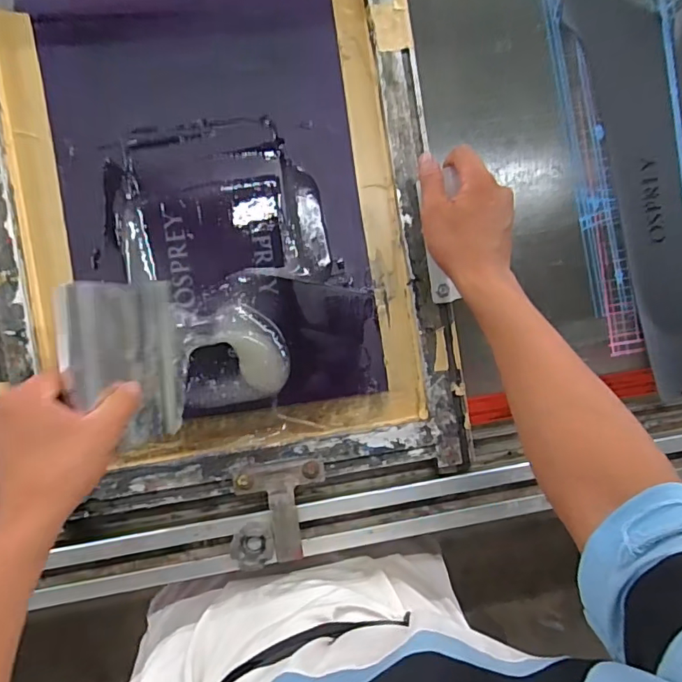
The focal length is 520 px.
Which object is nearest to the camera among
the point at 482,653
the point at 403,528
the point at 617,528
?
the point at 617,528

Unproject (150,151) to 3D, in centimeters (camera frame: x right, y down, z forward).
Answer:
(-18.2, -18.0, 52.2)

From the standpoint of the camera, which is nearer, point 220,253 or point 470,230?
point 470,230

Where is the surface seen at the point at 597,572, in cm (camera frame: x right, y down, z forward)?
(16.0, 14.5, 30.7)

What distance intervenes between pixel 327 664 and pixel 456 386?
0.890 ft

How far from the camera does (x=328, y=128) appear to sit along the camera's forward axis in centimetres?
53.4

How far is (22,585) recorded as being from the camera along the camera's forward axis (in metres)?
0.329

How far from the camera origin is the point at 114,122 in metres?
0.520

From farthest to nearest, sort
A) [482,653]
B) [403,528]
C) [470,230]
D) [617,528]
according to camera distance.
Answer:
1. [403,528]
2. [470,230]
3. [482,653]
4. [617,528]

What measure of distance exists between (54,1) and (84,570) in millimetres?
535

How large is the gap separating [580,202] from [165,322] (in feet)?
1.425

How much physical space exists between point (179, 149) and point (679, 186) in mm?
520

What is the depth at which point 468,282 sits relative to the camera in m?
0.421

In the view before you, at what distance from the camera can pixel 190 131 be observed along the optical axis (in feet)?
1.718

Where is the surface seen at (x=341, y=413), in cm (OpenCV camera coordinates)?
(0.1, 7.4, 52.0)

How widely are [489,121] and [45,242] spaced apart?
451 millimetres

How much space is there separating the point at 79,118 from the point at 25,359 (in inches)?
9.19

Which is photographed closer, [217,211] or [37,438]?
[37,438]

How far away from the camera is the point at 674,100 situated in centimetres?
55.5

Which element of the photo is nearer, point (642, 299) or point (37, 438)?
point (37, 438)

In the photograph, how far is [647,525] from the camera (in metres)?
0.291

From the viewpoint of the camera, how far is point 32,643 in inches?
49.21

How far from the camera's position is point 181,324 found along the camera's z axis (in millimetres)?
501
